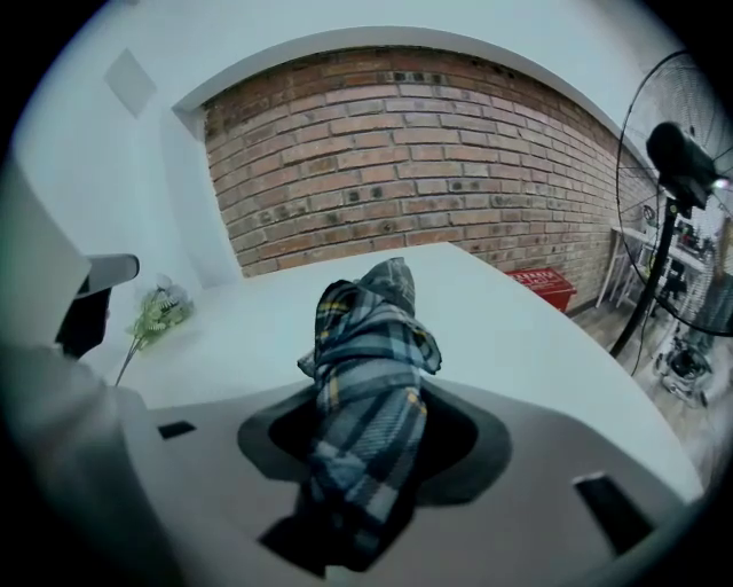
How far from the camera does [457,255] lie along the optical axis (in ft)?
1.093

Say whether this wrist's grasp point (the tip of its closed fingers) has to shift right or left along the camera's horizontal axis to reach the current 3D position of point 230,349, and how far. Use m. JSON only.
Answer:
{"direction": "left", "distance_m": 0.177}

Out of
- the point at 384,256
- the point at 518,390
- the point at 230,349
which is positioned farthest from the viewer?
the point at 384,256

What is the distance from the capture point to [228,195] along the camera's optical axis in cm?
47.5

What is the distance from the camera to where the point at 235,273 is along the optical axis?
0.577 m

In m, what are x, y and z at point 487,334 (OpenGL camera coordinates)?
(0.109, -0.040, -0.144)

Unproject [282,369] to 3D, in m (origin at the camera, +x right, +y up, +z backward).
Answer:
(-0.086, -0.074, -0.146)

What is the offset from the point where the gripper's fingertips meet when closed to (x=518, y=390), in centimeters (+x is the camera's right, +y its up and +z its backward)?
(11.1, -1.7, 1.6)

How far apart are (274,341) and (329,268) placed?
0.217 meters

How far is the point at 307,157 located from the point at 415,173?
0.361 m

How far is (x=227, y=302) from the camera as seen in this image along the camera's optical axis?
31.7 centimetres

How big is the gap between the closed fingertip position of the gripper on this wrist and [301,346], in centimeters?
9.5

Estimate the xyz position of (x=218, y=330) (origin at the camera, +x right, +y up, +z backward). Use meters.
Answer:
(-0.251, -0.063, -0.223)

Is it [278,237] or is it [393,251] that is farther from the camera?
[278,237]

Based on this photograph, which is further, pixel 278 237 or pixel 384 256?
pixel 278 237

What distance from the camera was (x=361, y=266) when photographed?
1.154 feet

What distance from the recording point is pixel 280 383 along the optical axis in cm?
13.2

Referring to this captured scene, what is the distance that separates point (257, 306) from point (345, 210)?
0.428 m

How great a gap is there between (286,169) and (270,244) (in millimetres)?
274

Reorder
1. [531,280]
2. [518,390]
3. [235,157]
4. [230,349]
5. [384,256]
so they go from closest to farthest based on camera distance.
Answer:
1. [518,390]
2. [230,349]
3. [384,256]
4. [235,157]
5. [531,280]

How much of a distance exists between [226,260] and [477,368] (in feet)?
2.569

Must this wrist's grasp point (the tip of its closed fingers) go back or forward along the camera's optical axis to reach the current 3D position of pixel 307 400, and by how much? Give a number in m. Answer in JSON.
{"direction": "back", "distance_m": 0.039}

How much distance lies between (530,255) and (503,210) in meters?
0.311

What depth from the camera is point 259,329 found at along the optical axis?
8.29 inches

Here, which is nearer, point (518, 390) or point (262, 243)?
point (518, 390)

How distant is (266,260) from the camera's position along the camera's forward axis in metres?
0.604

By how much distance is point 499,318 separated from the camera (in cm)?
15.8
